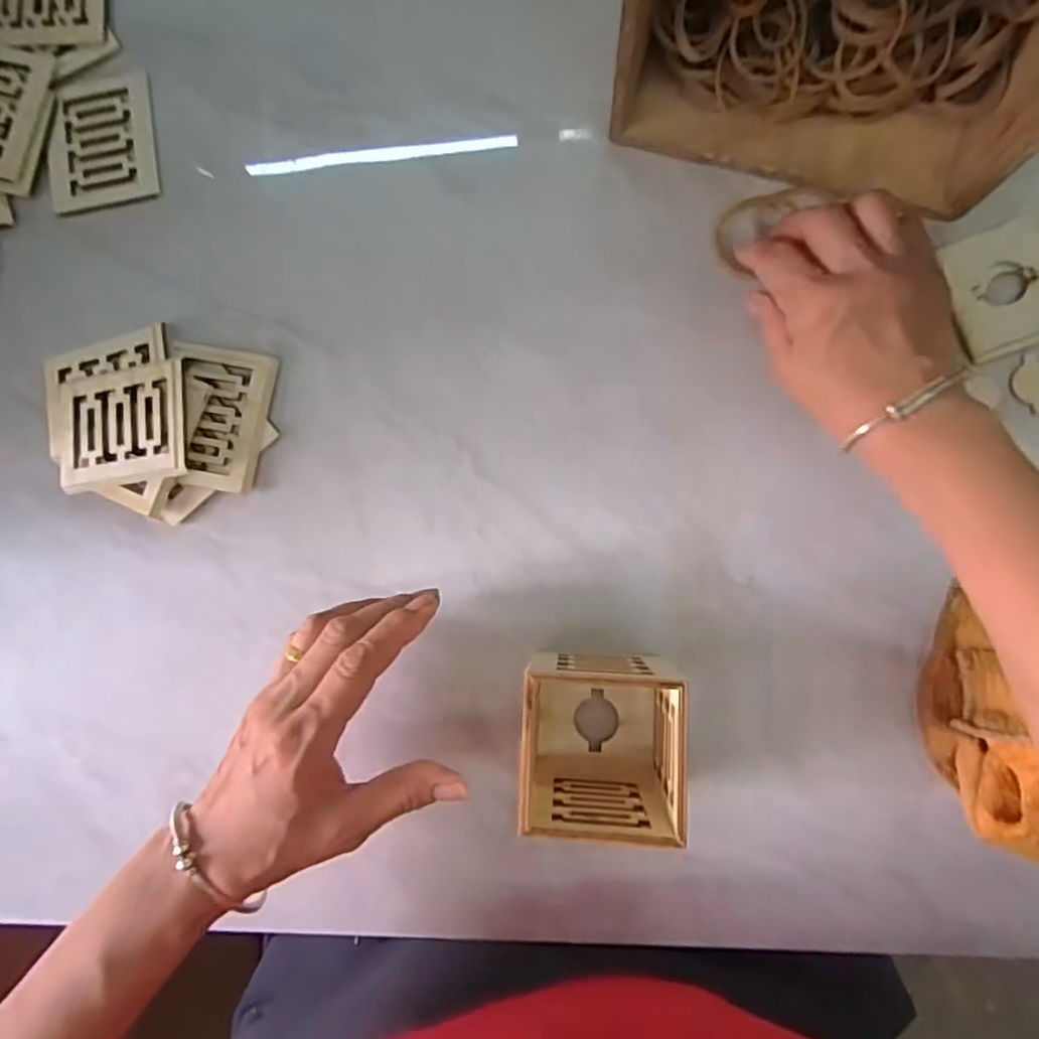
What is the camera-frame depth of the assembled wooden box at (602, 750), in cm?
30.5
